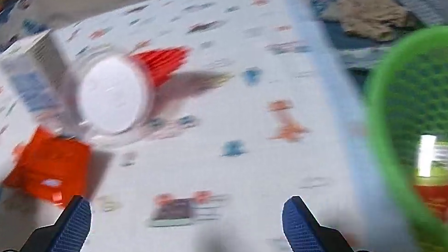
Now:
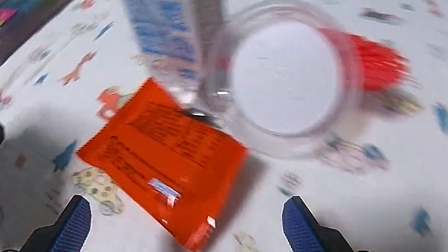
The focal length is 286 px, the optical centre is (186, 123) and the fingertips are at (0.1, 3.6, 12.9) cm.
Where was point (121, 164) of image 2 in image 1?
[29, 181]
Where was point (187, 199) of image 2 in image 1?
[65, 185]
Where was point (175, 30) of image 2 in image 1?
[40, 90]
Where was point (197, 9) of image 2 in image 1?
[47, 72]
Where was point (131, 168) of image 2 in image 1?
[34, 180]
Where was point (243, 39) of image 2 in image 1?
[81, 81]
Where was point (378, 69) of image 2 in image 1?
[161, 67]
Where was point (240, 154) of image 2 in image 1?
[88, 149]
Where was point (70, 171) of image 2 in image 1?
[2, 199]
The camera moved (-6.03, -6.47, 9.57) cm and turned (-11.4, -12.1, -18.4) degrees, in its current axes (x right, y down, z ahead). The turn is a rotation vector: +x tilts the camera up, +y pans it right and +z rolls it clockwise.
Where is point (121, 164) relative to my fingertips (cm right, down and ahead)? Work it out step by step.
Match in image 1: (29, 181)
Lens distortion: large, but it mostly cancels out here
Corrected for the turn = (29, 181) rotated by (11.4, 12.1, 18.4) degrees = (100, 83)
Shift in y = 83 − 164 = -81 px
Pixels from centre = 83 − 123 = -40 px
Depth = (focal length × move down − pixels from centre × move ahead) ÷ shift = (286 × (-6.47) − (-40) × 9.57) ÷ (-81) = (-1850.42 − (-382.8)) ÷ (-81) = -1467.62 ÷ (-81) = 18.1 cm
Right of the camera = (x − centre x) × depth ÷ focal length = (121 − 186) × 18.1 ÷ 286 = -4.1 cm
Down from the camera = (y − centre y) × depth ÷ focal length = (164 − 123) × 18.1 ÷ 286 = 2.6 cm
Offset = (right, down, depth) − fingertips = (-4.1, 2.6, 18.1) − (0.1, 3.6, 12.9) = (-4.2, -1.0, 5.2) cm
Would the fingertips close on that exact spot? no
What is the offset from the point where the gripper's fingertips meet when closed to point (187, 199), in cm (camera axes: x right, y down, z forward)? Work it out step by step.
Match in image 1: (65, 185)
Lens distortion: large, but it mostly cancels out here
Corrected for the turn = (65, 185) rotated by (11.4, 12.1, 18.4) degrees = (128, 97)
Shift in y = 97 − 199 = -102 px
Pixels from centre = 97 − 123 = -26 px
Depth = (focal length × move down − pixels from centre × move ahead) ÷ shift = (286 × (-6.47) − (-26) × 9.57) ÷ (-102) = (-1850.42 − (-248.82)) ÷ (-102) = -1601.6 ÷ (-102) = 15.7 cm
Right of the camera = (x − centre x) × depth ÷ focal length = (187 − 186) × 15.7 ÷ 286 = 0.1 cm
Down from the camera = (y − centre y) × depth ÷ focal length = (199 − 123) × 15.7 ÷ 286 = 4.2 cm
Offset = (right, down, depth) − fingertips = (0.1, 4.2, 15.7) − (0.1, 3.6, 12.9) = (0.0, 0.6, 2.8) cm
Would the fingertips close on that exact spot? no
